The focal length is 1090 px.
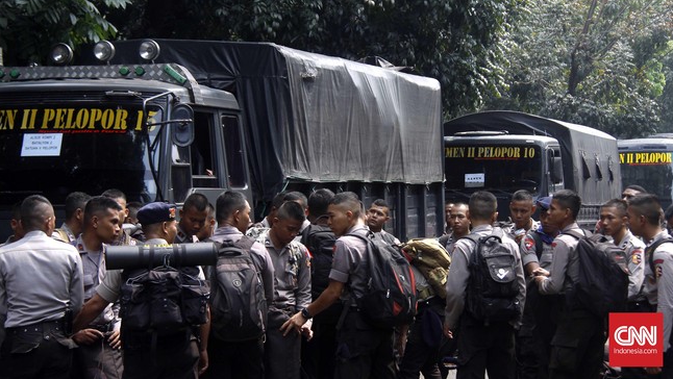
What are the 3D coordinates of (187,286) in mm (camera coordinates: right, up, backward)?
(-782, -509, -5688)

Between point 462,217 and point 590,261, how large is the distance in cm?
153

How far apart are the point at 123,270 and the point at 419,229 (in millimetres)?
7965

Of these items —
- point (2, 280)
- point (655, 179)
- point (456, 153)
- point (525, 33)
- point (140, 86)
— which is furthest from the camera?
point (525, 33)

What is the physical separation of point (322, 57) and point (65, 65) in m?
2.65

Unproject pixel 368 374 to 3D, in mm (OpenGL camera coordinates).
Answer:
(209, -1214, -7140)

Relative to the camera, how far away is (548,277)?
7.91 m

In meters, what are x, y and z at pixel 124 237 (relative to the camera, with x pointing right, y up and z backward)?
(-1.31, -0.30, -6.74)

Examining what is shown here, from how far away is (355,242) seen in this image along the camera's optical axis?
23.1 ft

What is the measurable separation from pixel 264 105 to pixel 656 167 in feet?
49.4

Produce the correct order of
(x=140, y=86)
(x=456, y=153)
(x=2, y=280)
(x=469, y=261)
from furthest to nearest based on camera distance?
(x=456, y=153) > (x=140, y=86) > (x=469, y=261) > (x=2, y=280)

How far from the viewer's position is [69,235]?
717 cm

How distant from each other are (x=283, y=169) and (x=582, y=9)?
23816 mm

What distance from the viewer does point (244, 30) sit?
1645cm

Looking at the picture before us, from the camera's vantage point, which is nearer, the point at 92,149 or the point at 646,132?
the point at 92,149

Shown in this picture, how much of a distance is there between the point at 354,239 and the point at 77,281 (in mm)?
1826

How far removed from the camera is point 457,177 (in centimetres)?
1692

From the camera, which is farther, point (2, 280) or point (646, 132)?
point (646, 132)

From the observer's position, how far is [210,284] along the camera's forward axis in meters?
6.43

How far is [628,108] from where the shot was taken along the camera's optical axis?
31.5 m

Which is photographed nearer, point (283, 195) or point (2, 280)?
point (2, 280)

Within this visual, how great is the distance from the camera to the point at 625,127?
31.7 metres

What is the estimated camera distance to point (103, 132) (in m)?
8.74
